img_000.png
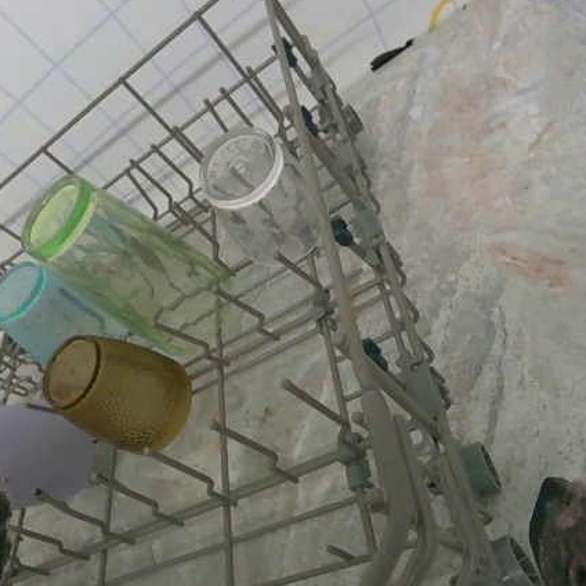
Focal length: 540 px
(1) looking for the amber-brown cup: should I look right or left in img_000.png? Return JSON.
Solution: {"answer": "left"}
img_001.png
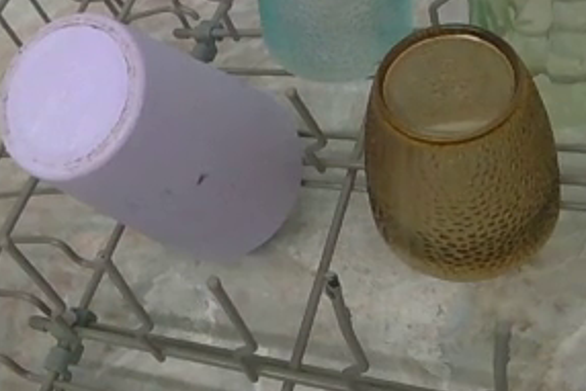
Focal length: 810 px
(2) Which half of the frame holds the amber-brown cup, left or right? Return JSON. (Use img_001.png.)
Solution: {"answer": "right"}
